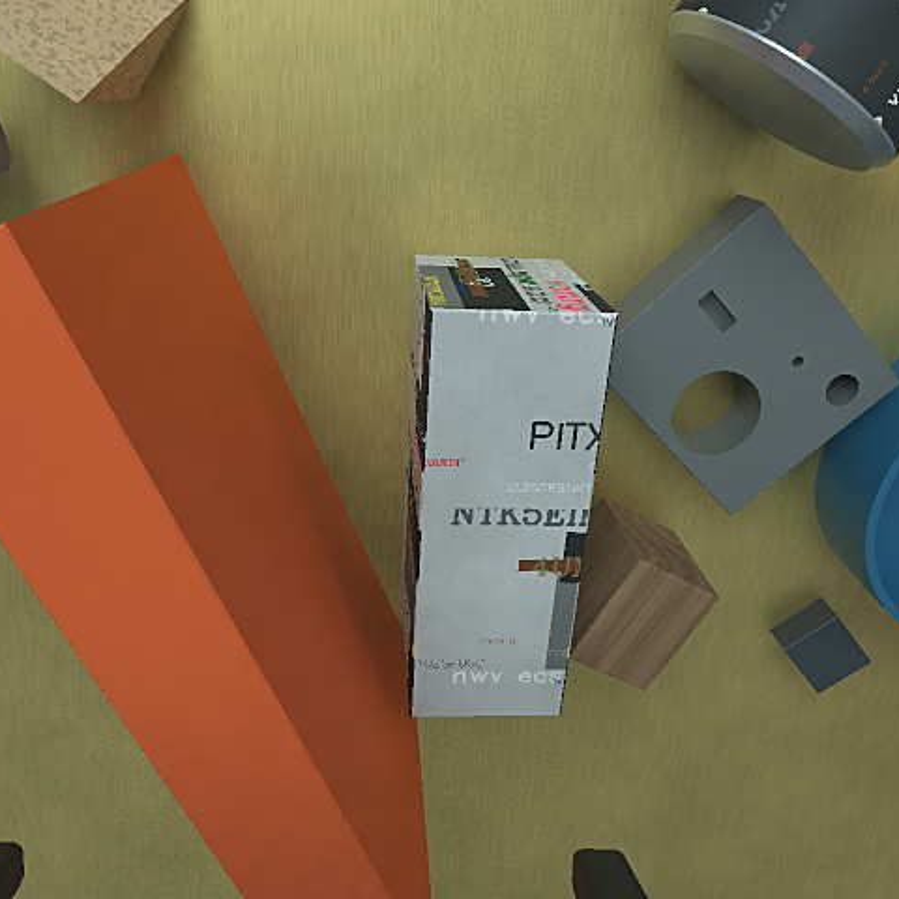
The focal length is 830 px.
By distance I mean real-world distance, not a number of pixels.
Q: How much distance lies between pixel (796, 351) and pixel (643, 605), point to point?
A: approximately 11.7 cm
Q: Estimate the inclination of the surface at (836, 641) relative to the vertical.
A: approximately 90 deg
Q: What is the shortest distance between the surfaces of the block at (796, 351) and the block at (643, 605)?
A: approximately 2.5 cm
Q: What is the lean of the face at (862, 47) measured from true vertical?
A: approximately 83 deg
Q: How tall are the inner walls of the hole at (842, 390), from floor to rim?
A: approximately 1.5 cm
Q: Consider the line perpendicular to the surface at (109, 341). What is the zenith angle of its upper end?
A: approximately 90 deg
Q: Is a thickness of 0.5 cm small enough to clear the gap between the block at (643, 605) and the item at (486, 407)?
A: yes
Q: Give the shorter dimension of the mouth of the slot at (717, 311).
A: approximately 0.7 cm
